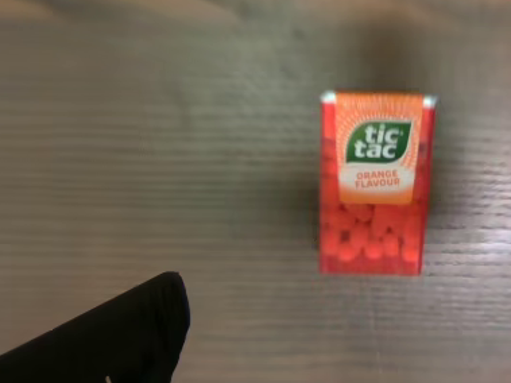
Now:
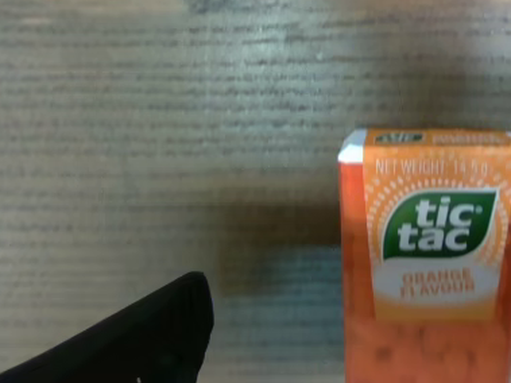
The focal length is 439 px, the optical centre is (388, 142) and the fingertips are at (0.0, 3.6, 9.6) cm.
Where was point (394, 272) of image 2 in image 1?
[352, 171]
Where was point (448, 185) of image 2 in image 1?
[383, 117]
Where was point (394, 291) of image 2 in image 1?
[351, 183]
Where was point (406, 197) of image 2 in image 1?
[359, 124]
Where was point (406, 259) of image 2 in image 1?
[359, 163]
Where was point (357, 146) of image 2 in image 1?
[332, 92]
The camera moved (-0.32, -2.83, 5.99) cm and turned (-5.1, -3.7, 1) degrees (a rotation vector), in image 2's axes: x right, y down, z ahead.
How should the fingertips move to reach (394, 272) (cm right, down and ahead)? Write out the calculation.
Match in image 1: (352, 171)
Lens distortion: small
With the camera's turn undone = (352, 171) rotated by (5.1, 3.7, -1) degrees = (381, 132)
Parallax in y = 132 - 272 = -140 px
Pixels from centre = 132 - 142 = -10 px
Depth = (focal length × move down - pixels from centre × move ahead) / parallax = (439 × (-2.83) - (-10) × 5.99) / (-140) = (-1242.37 - (-59.9)) / (-140) = -1182.47 / (-140) = 8.4 cm
Right of the camera = (x - centre x) × depth / focal length = (394 - 388) × 8.4 / 439 = 0.1 cm
Down from the camera = (y - centre y) × depth / focal length = (272 - 142) × 8.4 / 439 = 2.5 cm
From the fingertips = (right, down, depth) - fingertips = (0.1, 2.5, 8.4) - (0.0, 3.6, 9.6) = (0.1, -1.1, -1.2) cm
Between the fingers? maybe
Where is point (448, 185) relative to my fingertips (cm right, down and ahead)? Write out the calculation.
Match in image 1: (383, 117)
Lens distortion: small
With the camera's turn undone = (383, 117) rotated by (5.1, 3.7, -1) degrees = (411, 77)
Parallax in y = 77 - 185 = -108 px
Pixels from centre = 77 - 142 = -65 px
Depth = (focal length × move down - pixels from centre × move ahead) / parallax = (439 × (-2.83) - (-65) × 5.99) / (-108) = (-1242.37 - (-389.35)) / (-108) = -853.02 / (-108) = 7.9 cm
Right of the camera = (x - centre x) × depth / focal length = (448 - 388) × 7.9 / 439 = 1.1 cm
Down from the camera = (y - centre y) × depth / focal length = (185 - 142) × 7.9 / 439 = 0.8 cm
From the fingertips = (right, down, depth) - fingertips = (1.1, 0.8, 7.9) - (0.0, 3.6, 9.6) = (1.1, -2.8, -1.7) cm
Between the fingers? no
